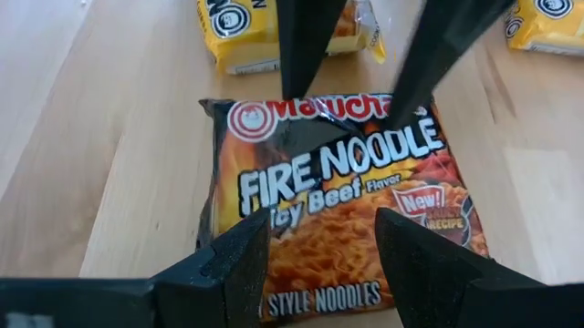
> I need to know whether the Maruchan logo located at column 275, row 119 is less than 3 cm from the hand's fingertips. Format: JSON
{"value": false}
